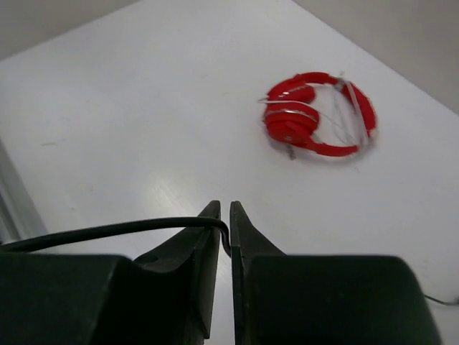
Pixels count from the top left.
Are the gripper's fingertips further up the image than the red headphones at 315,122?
no
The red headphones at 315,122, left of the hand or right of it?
right
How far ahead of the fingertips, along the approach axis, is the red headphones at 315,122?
approximately 26.6 cm
